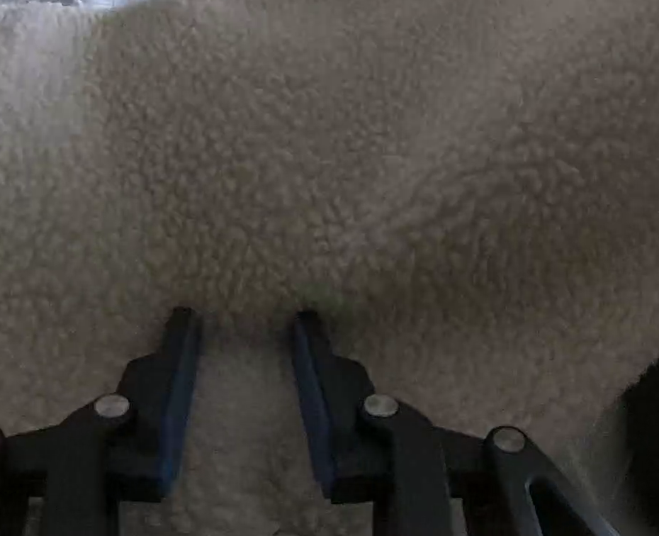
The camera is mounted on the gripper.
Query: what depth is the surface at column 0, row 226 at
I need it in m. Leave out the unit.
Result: 0.09
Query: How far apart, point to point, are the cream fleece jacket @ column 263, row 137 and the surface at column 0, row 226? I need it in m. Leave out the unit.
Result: 0.08
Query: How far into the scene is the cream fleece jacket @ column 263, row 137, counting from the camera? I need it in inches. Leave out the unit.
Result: 5
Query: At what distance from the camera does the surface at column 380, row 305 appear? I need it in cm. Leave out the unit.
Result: 12
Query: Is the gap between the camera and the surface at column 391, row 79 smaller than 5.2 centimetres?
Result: no
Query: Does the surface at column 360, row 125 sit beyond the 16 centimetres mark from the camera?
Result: no
